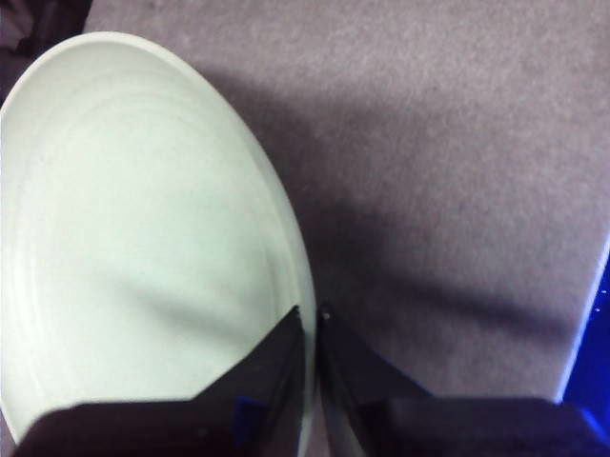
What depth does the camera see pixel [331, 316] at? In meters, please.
0.118 meters
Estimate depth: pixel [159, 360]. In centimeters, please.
18.3 centimeters
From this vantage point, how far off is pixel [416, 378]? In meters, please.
0.171 meters
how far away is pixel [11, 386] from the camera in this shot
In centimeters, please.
21.3 centimeters
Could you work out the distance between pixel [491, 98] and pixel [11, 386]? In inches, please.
10.0 inches
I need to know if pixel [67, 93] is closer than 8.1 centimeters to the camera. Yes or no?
no
